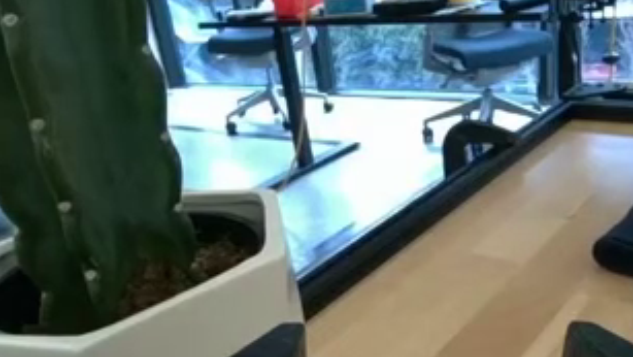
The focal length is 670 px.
I'm checking: the spot at [116, 246] further than 100 mm from the camera? yes
depth from camera for the spot at [355, 93]
Answer in mm. Roughly 3882 mm.
Is the separation between the spot at [91, 145] and the camera under 320 mm? yes
Estimate how far from the lens the spot at [182, 275] is. Answer in mm. Close to 266 mm.
Out of the spot at [56, 58] and the spot at [355, 116], which one is the farther away? It would be the spot at [355, 116].
